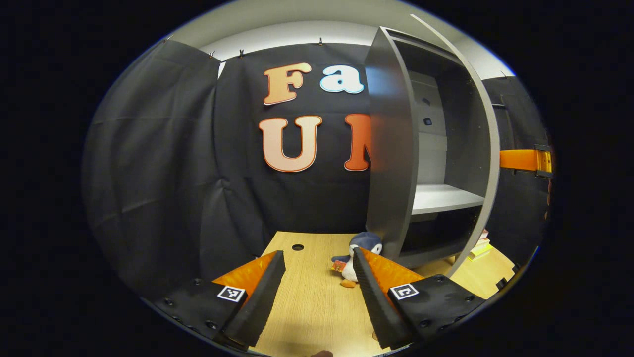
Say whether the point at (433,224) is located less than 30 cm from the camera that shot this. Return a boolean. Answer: False
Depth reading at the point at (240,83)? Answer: 71.4 cm.
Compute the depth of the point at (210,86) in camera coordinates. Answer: 63.3 cm.
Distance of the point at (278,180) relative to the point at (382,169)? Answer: 53.8 cm.
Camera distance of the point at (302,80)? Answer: 70.4 cm.
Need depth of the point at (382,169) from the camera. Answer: 48.0 cm.
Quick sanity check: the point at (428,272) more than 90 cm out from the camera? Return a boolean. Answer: False
